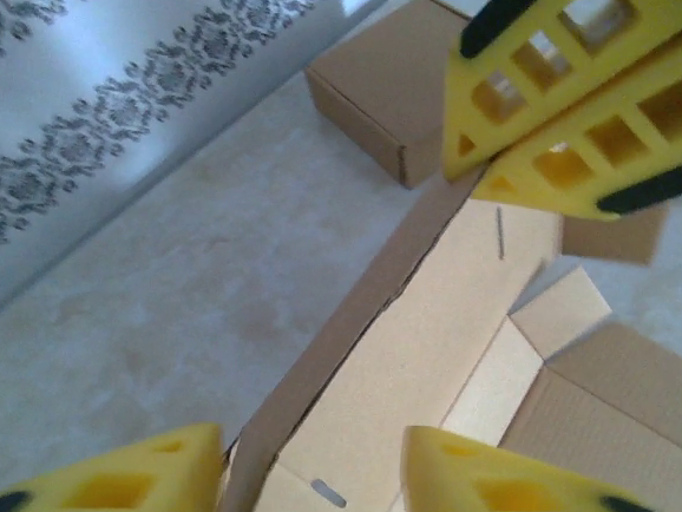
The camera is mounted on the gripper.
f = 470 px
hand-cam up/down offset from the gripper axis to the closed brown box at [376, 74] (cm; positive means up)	5
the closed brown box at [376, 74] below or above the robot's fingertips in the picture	above
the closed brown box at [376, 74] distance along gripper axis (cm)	40
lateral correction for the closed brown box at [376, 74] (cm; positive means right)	6
